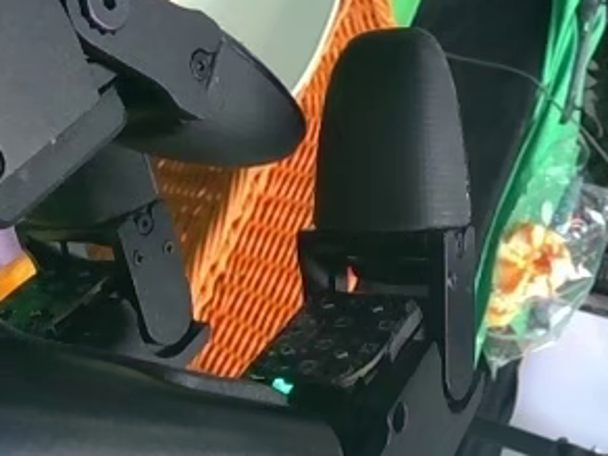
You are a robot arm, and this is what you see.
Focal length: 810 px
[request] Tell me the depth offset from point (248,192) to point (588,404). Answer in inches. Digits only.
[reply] 56.2
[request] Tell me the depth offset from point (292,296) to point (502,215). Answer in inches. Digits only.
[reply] 19.2
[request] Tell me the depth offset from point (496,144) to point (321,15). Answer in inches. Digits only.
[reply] -25.1
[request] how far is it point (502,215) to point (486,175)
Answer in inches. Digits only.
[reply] 2.1
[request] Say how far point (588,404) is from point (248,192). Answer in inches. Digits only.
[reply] 64.3
